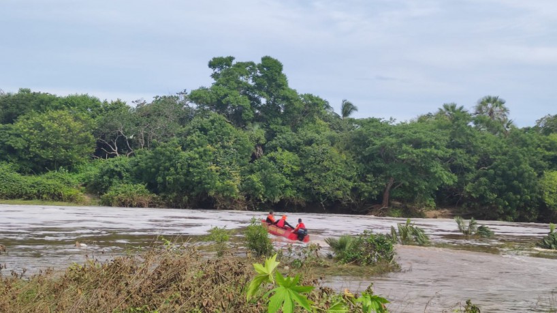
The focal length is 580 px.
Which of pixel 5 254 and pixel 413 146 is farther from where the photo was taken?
pixel 413 146

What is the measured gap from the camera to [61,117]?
44094 mm

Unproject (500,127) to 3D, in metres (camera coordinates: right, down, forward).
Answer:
(20.29, -2.68, 52.84)

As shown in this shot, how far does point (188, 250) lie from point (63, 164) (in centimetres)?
4073

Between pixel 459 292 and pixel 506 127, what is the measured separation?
160 ft

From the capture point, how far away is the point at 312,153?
45250 mm

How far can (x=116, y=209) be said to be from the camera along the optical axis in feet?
120

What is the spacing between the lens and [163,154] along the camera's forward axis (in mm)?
42062

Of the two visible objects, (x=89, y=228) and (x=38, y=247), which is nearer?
(x=38, y=247)

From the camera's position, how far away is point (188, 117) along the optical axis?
2037 inches

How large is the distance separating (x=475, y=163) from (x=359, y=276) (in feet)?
117

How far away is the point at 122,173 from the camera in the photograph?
42.0 m

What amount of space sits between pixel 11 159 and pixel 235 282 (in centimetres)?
4122

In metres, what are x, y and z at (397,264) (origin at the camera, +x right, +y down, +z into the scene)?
(3.22, 2.93, 15.62)

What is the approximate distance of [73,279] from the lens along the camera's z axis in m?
6.77

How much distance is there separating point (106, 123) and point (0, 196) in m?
10.6

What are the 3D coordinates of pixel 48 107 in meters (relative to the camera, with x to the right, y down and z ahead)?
(-19.35, -4.12, 48.47)

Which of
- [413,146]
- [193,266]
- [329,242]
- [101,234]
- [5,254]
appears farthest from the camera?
[413,146]

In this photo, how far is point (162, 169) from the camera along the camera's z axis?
136 ft

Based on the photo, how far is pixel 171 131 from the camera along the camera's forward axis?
47375 millimetres

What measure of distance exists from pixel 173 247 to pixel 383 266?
9457 millimetres

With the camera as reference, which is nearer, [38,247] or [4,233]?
[38,247]

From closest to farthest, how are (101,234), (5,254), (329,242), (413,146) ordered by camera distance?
(5,254) → (329,242) → (101,234) → (413,146)
